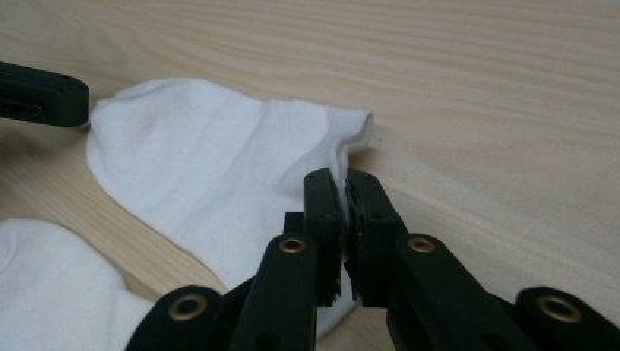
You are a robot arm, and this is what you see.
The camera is 0.119 meters above the work surface.
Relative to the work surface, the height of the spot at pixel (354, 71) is 0.000 meters.
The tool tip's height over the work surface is 0.018 meters.
